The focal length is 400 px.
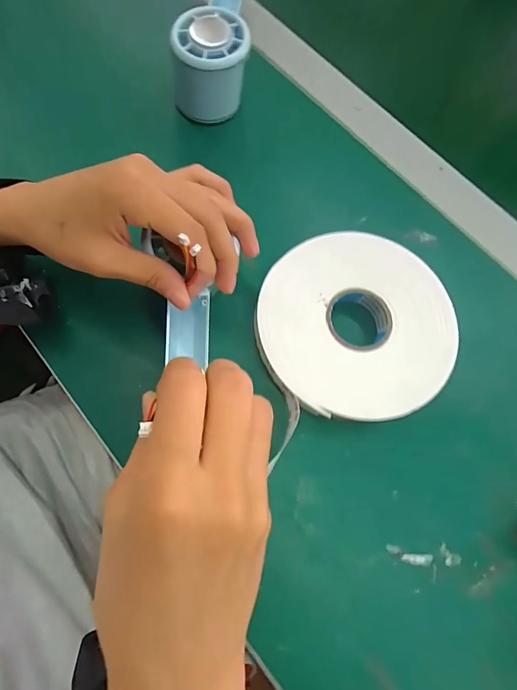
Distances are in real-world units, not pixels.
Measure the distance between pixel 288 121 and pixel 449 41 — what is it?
88.3 centimetres

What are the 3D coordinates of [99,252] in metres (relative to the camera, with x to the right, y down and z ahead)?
(-0.081, -0.048, 0.188)

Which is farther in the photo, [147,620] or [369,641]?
[369,641]

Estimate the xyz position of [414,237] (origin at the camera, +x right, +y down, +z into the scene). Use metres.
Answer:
(0.116, -0.085, 0.315)

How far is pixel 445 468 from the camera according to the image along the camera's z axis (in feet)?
0.923

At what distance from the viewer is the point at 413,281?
280 mm

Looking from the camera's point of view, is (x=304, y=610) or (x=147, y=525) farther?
(x=304, y=610)

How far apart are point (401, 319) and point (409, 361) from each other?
0.028 metres

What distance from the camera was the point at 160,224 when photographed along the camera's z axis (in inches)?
7.19

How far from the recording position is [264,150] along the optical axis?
43.0 centimetres

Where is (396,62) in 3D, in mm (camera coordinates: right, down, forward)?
(346, -732, 1012)

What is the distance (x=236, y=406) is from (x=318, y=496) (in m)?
0.142

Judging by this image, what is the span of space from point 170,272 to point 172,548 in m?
0.131

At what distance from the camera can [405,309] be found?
0.277 metres

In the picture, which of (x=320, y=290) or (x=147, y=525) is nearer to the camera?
(x=147, y=525)

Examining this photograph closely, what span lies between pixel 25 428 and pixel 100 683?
0.253m

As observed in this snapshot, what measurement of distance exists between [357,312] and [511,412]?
124mm

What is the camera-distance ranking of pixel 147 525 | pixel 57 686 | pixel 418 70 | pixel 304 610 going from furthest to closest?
pixel 418 70
pixel 57 686
pixel 304 610
pixel 147 525

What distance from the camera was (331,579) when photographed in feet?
0.832

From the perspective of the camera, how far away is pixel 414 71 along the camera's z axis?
1024 mm

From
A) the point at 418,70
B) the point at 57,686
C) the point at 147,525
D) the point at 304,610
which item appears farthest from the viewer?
the point at 418,70

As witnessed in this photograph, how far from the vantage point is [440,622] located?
0.260 meters

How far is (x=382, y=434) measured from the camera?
0.919ft
